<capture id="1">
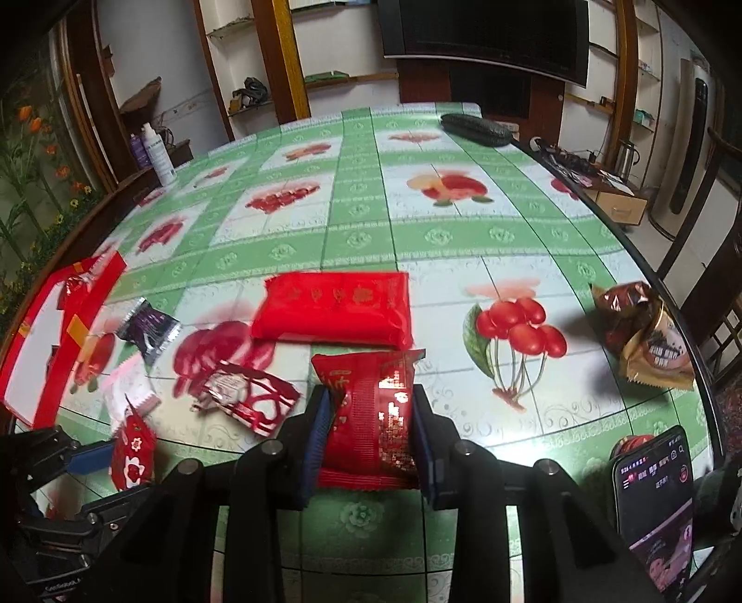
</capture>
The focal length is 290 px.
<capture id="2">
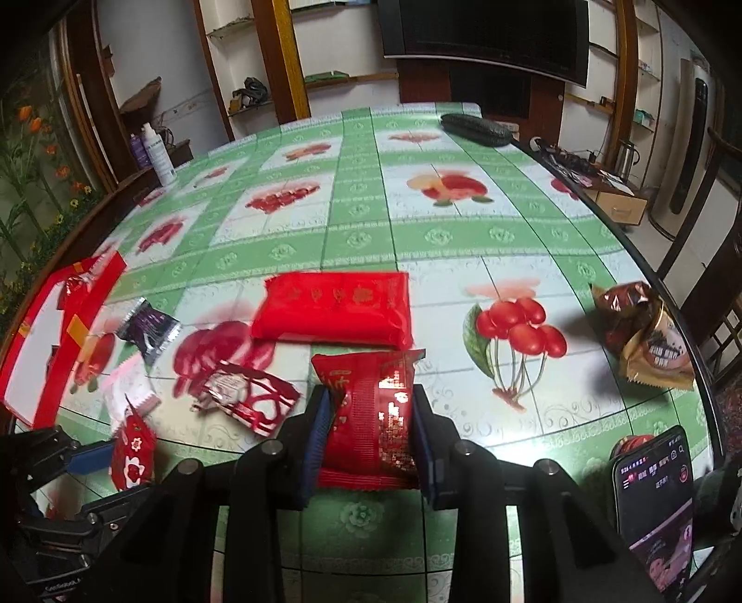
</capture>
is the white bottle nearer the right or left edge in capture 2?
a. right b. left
b
